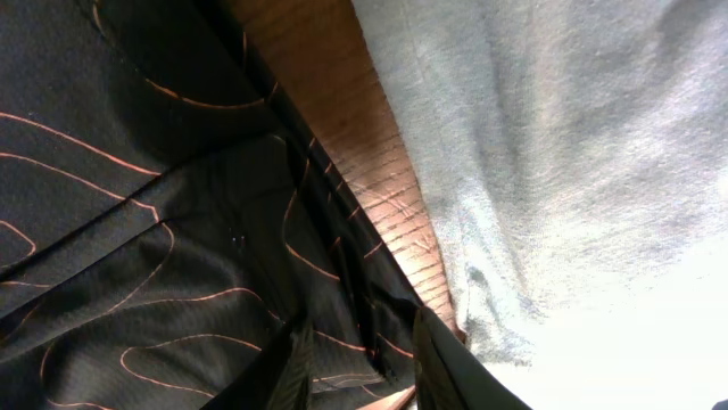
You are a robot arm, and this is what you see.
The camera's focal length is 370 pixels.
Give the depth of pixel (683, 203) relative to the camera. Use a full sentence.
From the viewpoint of this photo, pixel (683, 203) is 96 mm away.
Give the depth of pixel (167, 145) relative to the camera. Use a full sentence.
From the viewpoint of this photo, pixel (167, 145) is 100 mm away.
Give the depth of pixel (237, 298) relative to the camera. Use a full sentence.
From the viewpoint of this photo, pixel (237, 298) is 122 mm away.
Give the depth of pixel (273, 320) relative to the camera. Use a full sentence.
From the viewpoint of this photo, pixel (273, 320) is 125 mm away.
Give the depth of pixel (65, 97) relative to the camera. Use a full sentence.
From the viewpoint of this photo, pixel (65, 97) is 91 mm away.
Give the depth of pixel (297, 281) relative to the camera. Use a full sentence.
From the viewpoint of this photo, pixel (297, 281) is 117 mm away.
